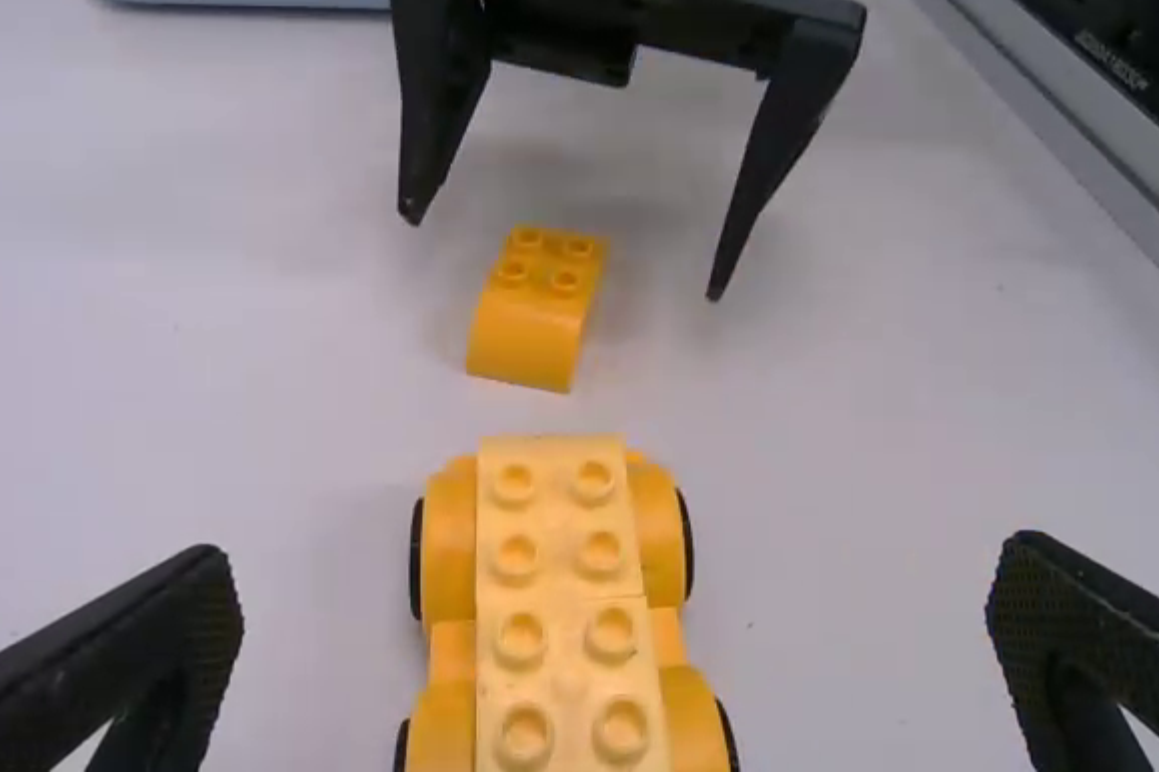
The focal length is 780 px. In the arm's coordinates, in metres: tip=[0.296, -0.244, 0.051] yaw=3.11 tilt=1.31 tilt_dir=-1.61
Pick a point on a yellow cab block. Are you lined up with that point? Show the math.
Yellow cab block: pixel (543, 281)
Spot straight below the gripper: (605, 741)
Offset right in the image ~ -0.019 m
Offset up in the image ~ 0.132 m
Image right, in the arm's axes = (cos(yaw), sin(yaw)) = (cos(3.11), sin(3.11)) = (-1.000, 0.032)
Image up, in the arm's axes = (-sin(yaw), cos(yaw)) = (-0.032, -1.000)
Move = offset right * image right + offset up * image up = -0.019 * (-1.000, 0.032) + 0.132 * (-0.032, -1.000) = (0.015, -0.133) m
Target = tip + move = (0.296, -0.244) + (0.015, -0.133) = (0.311, -0.377) m
Distance to move = sqrt(0.015**2 + (-0.133)**2) = 0.134 m
Lined up (within 0.02 m)? 0.134 >= 0.02, so no
